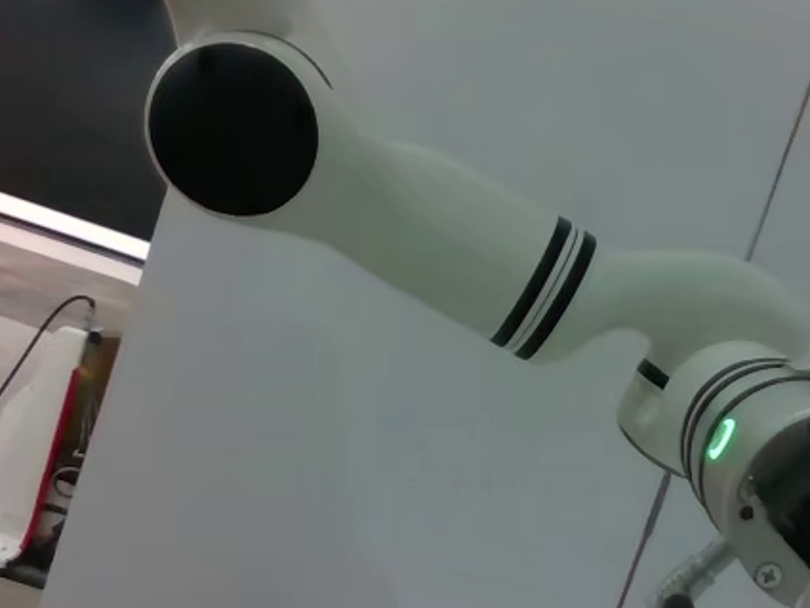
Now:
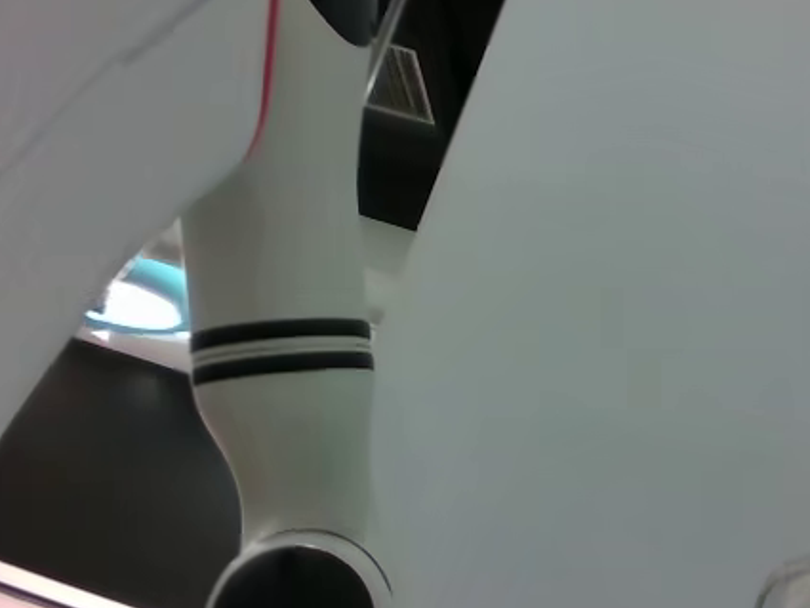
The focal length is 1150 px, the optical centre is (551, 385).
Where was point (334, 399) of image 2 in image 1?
out of view
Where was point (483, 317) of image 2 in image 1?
out of view
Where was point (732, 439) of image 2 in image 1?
[652, 0]
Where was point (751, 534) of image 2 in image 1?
[665, 102]
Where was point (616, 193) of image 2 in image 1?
out of view
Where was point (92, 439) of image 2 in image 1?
out of view
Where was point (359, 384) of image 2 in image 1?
out of view
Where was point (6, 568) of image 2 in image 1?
out of view
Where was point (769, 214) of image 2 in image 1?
out of view
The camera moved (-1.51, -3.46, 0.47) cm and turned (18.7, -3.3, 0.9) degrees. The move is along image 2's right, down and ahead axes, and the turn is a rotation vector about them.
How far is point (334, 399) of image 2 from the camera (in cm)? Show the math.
In image 1: out of view, so can't triangulate
Depth ≈ 43.4 cm
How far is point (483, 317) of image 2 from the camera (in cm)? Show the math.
In image 1: out of view, so can't triangulate
Depth ≈ 82.2 cm
